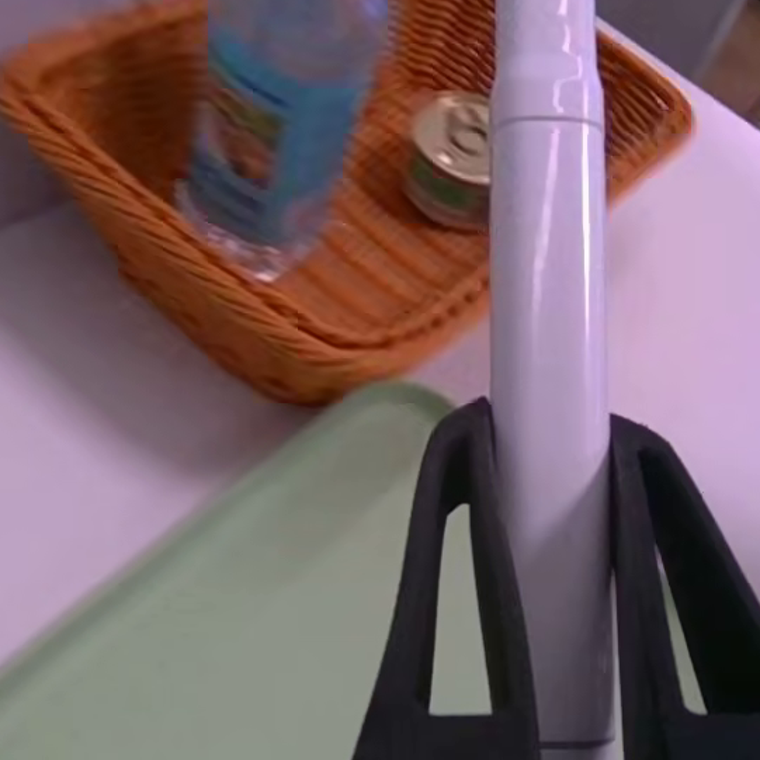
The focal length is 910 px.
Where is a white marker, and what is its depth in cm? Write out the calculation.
Position in the image: (548, 306)
Edges: (492, 411), (609, 408)
Apparent span = √((609 - 492)² + (411 - 408)²) = 117 px
Physical span ≈ 1.6 cm
Distance = focal length × physical span / apparent span = 910 × 1.6 / 117 = 12.4 cm
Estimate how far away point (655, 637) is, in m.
0.093
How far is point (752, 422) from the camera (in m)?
0.483
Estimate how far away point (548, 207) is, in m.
0.127
